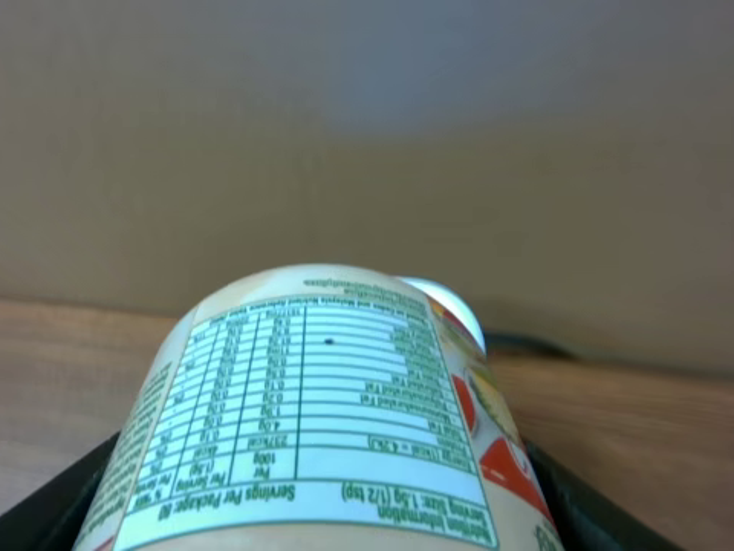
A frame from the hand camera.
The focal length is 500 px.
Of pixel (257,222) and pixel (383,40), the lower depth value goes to pixel (383,40).
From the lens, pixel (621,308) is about 24 cm away.
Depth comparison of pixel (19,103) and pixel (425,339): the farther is pixel (19,103).
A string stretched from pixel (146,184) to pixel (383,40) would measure 14 cm.
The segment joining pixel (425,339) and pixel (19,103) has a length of 25 cm.
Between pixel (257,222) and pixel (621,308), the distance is 18 cm.
